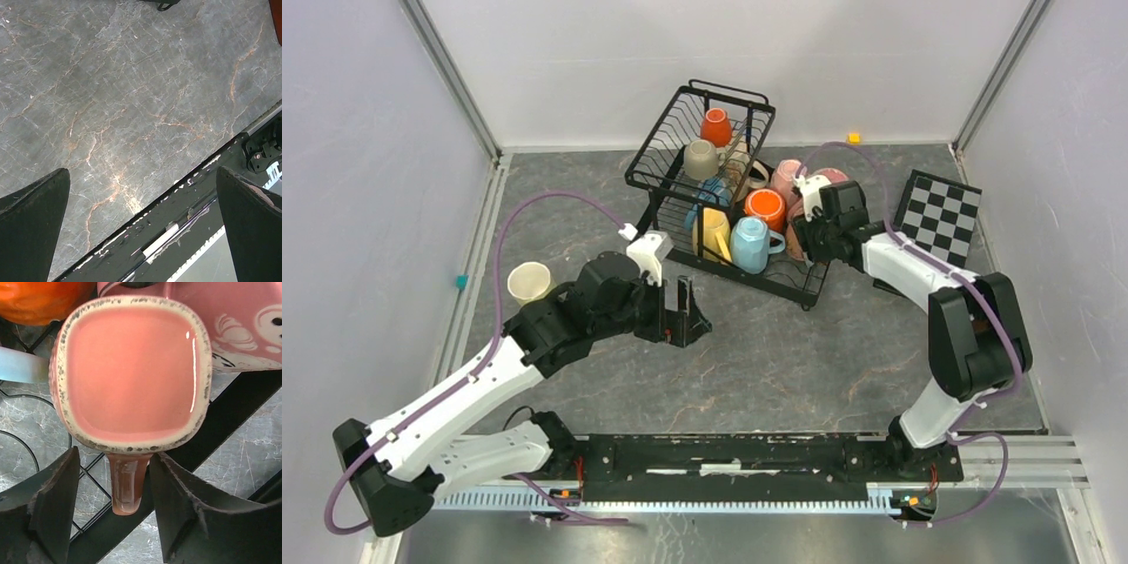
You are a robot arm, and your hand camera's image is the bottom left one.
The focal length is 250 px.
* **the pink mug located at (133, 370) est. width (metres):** 0.052
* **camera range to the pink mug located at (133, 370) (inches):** 3.1
